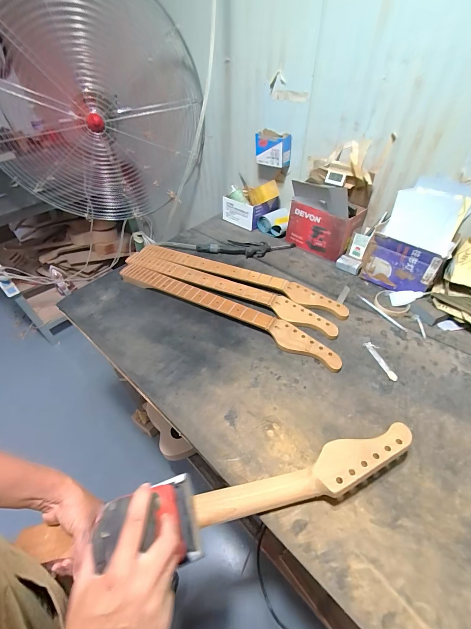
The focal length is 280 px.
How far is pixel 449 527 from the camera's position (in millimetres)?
416

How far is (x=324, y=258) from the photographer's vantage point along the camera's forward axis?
0.89m

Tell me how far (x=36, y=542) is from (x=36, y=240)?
1820 mm

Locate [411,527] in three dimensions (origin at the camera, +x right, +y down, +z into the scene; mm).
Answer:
(264, 319, 418)

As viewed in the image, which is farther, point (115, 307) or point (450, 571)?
point (115, 307)

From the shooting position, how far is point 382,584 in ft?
1.22

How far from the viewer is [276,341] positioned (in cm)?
65.1

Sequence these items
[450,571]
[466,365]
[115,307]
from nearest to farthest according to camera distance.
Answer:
1. [450,571]
2. [466,365]
3. [115,307]

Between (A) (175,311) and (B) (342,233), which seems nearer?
(A) (175,311)

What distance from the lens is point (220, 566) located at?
1.03 metres

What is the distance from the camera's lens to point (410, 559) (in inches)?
15.34

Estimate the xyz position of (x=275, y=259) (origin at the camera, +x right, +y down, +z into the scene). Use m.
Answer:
(0.128, -0.179, 0.898)

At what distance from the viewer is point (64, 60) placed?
76.0cm

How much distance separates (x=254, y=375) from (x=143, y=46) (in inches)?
38.46

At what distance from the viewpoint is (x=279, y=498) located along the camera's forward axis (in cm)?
42.5

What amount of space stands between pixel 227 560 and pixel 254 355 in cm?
92.4

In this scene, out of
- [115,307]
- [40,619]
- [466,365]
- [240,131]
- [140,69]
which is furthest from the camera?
[240,131]

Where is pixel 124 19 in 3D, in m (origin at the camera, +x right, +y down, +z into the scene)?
(-0.299, -0.793, 0.750)

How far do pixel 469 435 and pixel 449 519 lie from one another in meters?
0.16

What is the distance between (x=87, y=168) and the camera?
1.10 metres

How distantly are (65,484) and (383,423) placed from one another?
1.823 feet

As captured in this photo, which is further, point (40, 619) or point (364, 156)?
point (364, 156)

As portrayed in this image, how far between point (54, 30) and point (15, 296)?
1130mm
